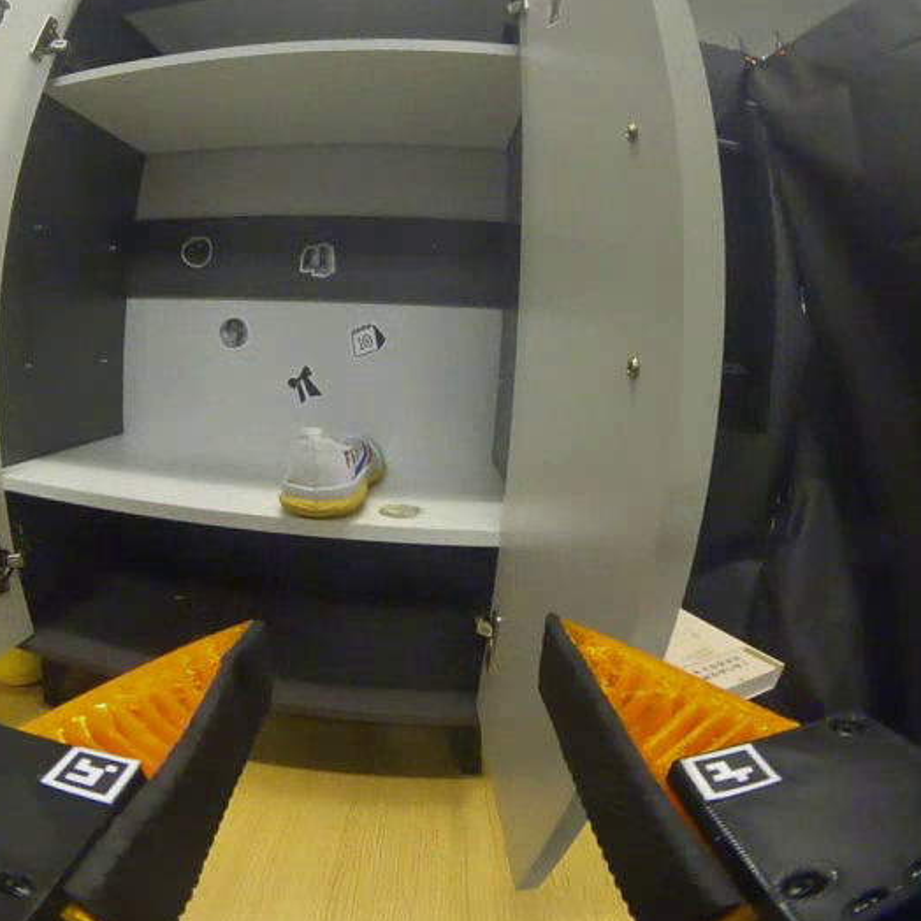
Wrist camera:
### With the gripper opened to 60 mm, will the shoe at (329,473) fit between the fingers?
No

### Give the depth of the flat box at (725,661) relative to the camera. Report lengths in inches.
21.7 in

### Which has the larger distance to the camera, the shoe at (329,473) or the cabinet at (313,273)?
The cabinet

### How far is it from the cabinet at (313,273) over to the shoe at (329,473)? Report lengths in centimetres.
34.8 cm

